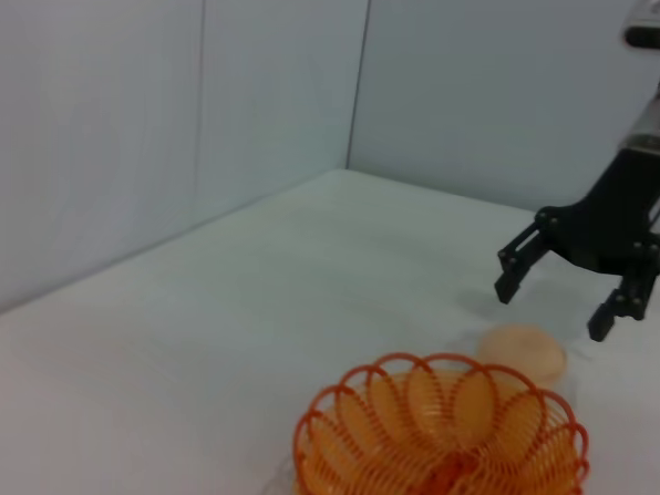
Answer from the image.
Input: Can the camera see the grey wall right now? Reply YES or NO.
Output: YES.
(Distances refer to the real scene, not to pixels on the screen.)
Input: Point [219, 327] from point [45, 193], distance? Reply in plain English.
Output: Measured in 3D, the distance from point [219, 327] to point [45, 193] is 16.4 cm.
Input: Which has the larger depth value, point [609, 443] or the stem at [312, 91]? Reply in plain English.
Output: This image doesn't seem to have a stem in it.
